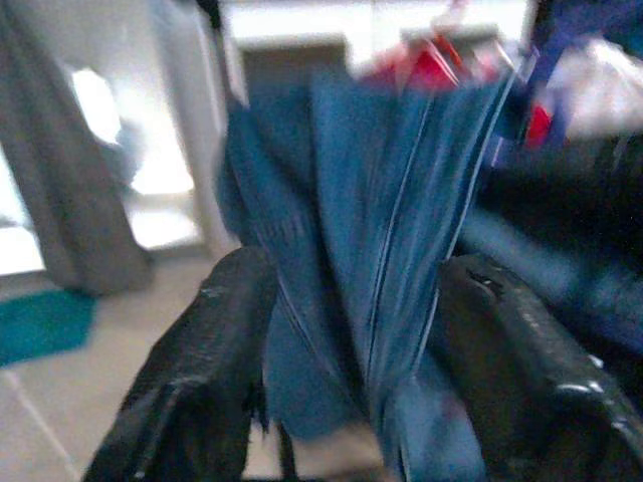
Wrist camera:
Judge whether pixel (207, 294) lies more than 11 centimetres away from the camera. No.
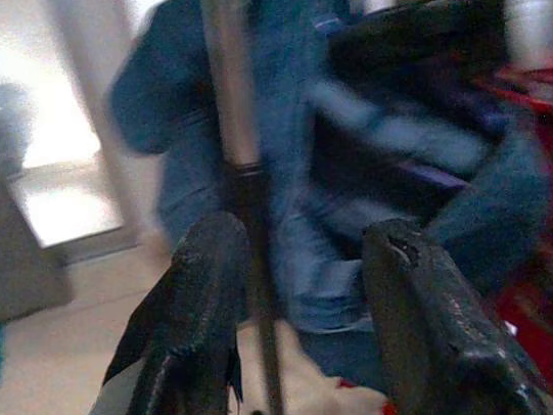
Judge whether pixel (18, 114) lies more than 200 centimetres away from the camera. No.
